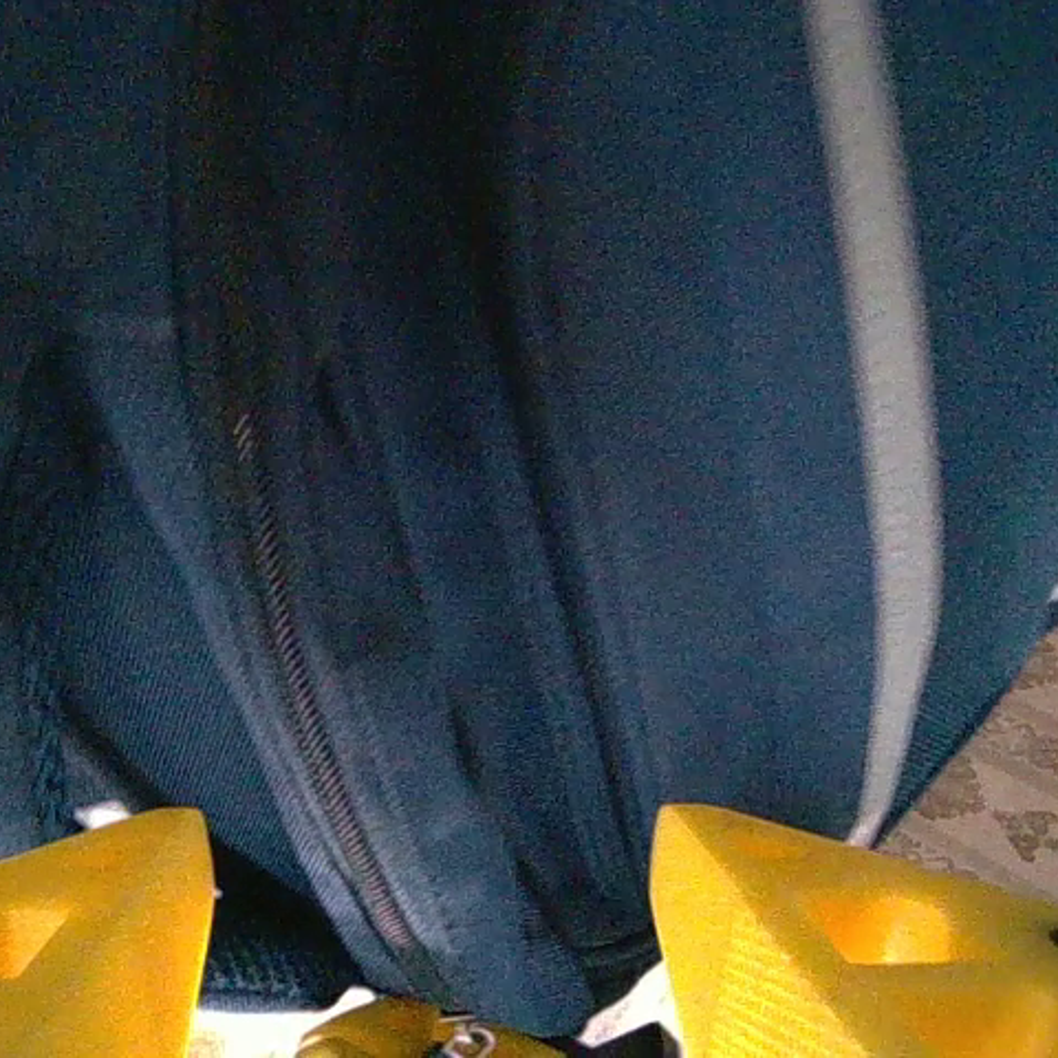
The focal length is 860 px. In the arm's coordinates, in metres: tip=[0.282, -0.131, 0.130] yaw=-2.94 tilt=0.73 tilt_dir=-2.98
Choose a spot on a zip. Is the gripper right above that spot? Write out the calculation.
Zip: at (305, 721)
Where the gripper would land: (226, 666)
Error right in the picture ≈ 0.007 m
Error up in the picture ≈ -0.009 m
Picture right, in the arm's axes = (cos(yaw), sin(yaw)) = (cos(-2.94), sin(-2.94)) = (-0.980, -0.200)
Picture up, in the arm's axes = (-sin(yaw), cos(yaw)) = (0.200, -0.980)
Move = error right × picture right + error up × picture up = 0.007 × (-0.980, -0.200) + (-0.009) × (0.200, -0.980) = (-0.009, 0.007) m
Target = tip + move = (0.282, -0.131) + (-0.009, 0.007) = (0.273, -0.124) m
Length of the move = √((-0.009)² + 0.007²) = 0.011 m
Lined up (within 0.02 m)? 0.011 < 0.02, so yes
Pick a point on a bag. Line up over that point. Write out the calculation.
Bag: at (221, 375)
Where the gripper would land: (226, 666)
Error right in the picture ≈ 0.009 m
Error up in the picture ≈ 0.039 m
Picture right, in the arm's axes = (cos(yaw), sin(yaw)) = (cos(-2.94), sin(-2.94)) = (-0.980, -0.200)
Picture up, in the arm's axes = (-sin(yaw), cos(yaw)) = (0.200, -0.980)
Move = error right × picture right + error up × picture up = 0.009 × (-0.980, -0.200) + 0.039 × (0.200, -0.980) = (-0.001, -0.040) m
Target = tip + move = (0.282, -0.131) + (-0.001, -0.040) = (0.281, -0.171) m
Length of the move = √((-0.001)² + (-0.040)²) = 0.040 m
Lined up before moving (within 0.02 m)? 0.040 ≥ 0.02, so no
